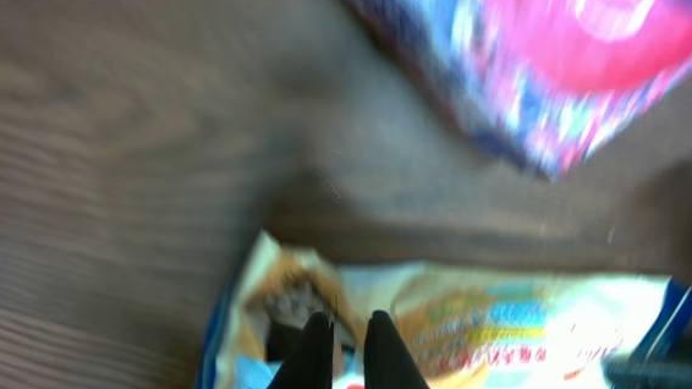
The z-distance from the camera to the spot at 0,225 is 19.5 cm.
In camera coordinates, the spot at 673,204 has a depth of 18.8 cm.
The depth of the spot at 122,61 is 17.8 cm.
Relative to the camera, the spot at 77,81 sits at a depth of 18.0 cm.
Measured from the camera, the spot at 133,291 is 20.1 cm away.
From the lens, the spot at 580,308 is about 18.9 cm away.
